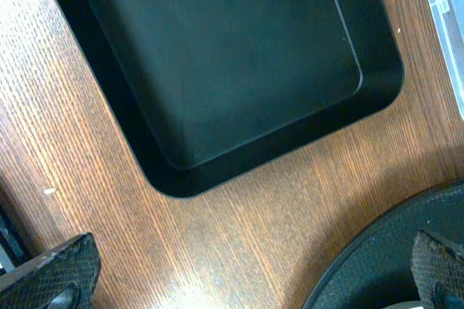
Question: Tell me how much farther the gripper must advance to line up with the black rectangular tray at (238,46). In centimetres, please. Use a full sentence.
Answer: The black rectangular tray lies ahead of the gripper tips, along the gripper axis, by 17.4 cm.

Question: I'm trying to aim at the black rectangular tray — tell me the sideways and up/down shift. In centimetres, please. Use a full sentence.
Answer: To line the gripper up with the black rectangular tray, it should move 1.5 cm to the left and 2.6 cm up.

